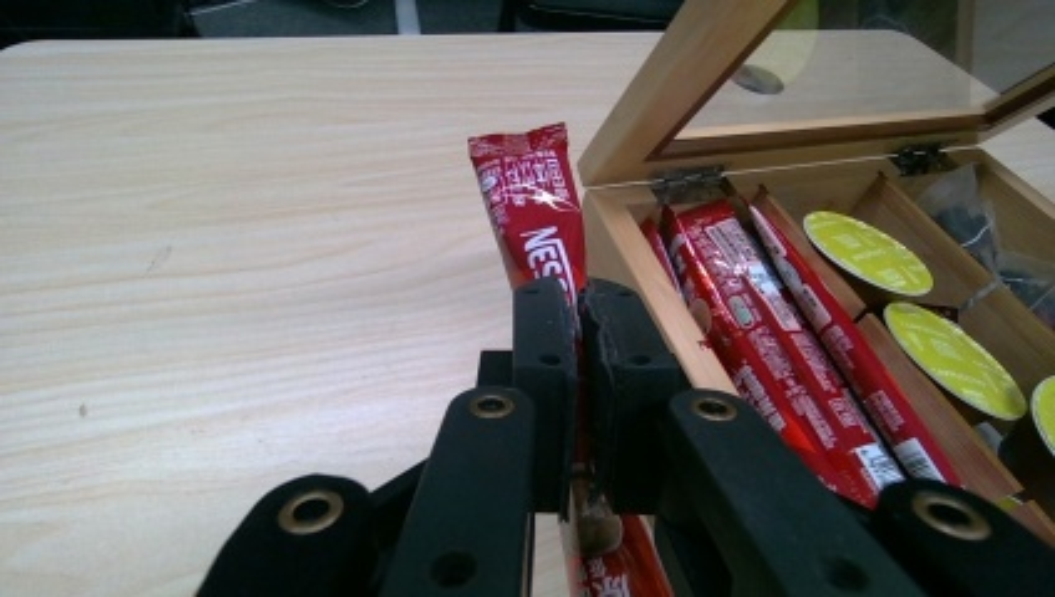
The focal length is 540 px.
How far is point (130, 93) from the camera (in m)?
0.339
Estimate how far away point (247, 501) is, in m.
0.197
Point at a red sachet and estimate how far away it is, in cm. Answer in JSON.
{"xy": [528, 207], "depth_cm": 11.5}
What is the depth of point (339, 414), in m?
0.223
